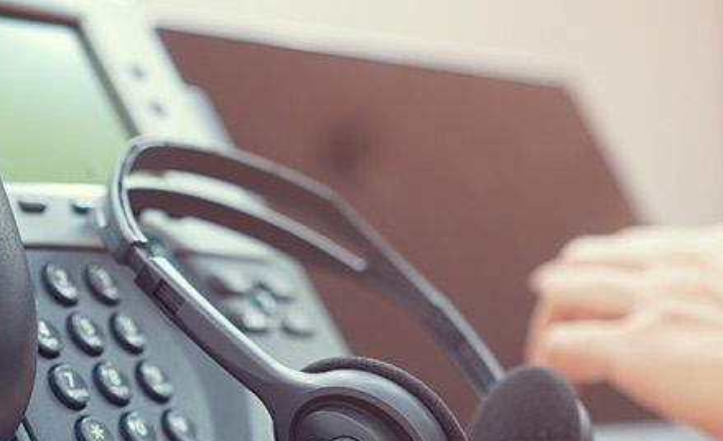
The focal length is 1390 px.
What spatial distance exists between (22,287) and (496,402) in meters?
0.17

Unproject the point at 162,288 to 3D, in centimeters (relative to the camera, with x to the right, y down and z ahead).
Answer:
(-6, 2, 39)

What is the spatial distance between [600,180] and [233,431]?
52 cm

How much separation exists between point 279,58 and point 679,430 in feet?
1.07

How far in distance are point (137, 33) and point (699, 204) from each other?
1.61m

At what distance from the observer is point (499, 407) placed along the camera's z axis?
438mm

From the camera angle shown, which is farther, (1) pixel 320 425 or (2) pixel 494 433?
(2) pixel 494 433

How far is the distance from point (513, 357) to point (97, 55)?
34 cm

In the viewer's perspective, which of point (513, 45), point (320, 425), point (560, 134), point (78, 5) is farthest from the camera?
point (513, 45)

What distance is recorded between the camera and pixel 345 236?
0.51 metres

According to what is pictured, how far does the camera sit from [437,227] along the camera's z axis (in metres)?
0.81

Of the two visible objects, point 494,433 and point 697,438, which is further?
point 697,438

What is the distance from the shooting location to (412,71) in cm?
84

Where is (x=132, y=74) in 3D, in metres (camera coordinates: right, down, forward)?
(-0.09, -0.06, 0.56)

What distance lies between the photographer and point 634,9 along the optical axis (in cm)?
195

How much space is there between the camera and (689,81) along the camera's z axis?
6.75ft

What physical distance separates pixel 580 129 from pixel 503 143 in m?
0.08

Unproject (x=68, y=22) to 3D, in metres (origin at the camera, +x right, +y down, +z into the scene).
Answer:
(-0.12, -0.08, 0.56)

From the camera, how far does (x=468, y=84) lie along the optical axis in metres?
0.87

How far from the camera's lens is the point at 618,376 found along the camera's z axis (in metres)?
0.62

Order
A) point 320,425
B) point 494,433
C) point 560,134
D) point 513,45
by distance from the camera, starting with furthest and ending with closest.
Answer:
point 513,45 > point 560,134 > point 494,433 > point 320,425

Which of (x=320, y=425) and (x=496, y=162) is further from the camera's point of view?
(x=496, y=162)

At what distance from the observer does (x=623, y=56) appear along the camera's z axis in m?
1.91
